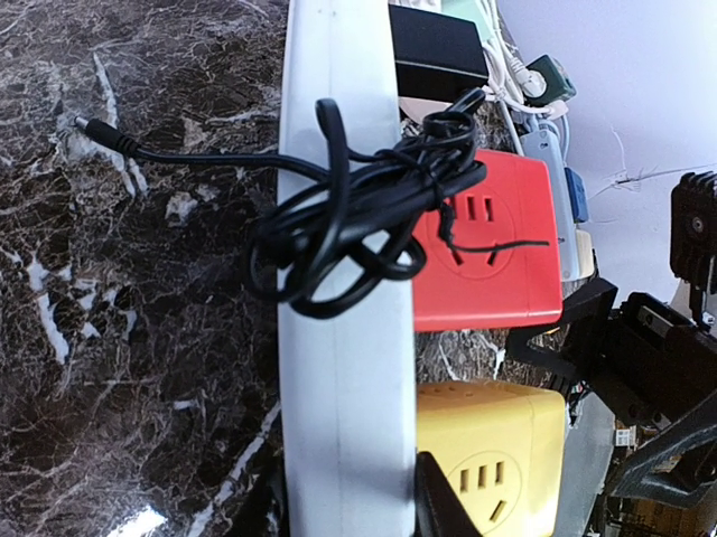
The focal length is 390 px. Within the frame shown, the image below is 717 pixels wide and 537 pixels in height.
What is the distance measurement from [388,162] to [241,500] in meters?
0.159

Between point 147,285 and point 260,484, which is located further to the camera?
point 147,285

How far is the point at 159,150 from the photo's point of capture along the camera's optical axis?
0.478 feet

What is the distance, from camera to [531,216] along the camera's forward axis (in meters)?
0.116

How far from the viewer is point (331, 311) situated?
69 millimetres

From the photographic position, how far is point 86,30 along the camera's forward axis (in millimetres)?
121

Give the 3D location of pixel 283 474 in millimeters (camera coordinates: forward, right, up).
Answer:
(83, -16, -50)

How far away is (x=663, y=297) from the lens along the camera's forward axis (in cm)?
60.3

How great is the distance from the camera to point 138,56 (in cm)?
13.9

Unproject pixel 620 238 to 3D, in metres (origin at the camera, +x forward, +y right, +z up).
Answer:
(0.625, 0.532, 0.061)

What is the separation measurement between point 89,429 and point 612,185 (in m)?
0.788

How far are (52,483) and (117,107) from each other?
0.502 ft

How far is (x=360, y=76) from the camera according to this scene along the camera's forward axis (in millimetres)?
89

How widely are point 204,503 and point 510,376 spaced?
0.963 feet

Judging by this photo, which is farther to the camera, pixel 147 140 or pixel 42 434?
pixel 147 140

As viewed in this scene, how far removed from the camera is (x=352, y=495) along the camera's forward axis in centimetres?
7.4

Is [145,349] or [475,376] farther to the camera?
[475,376]

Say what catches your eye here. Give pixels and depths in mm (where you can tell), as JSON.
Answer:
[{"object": "yellow cube", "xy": [494, 459], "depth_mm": 100}, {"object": "strip", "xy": [336, 336], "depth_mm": 79}, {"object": "tangled thin black cord", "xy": [359, 213]}]
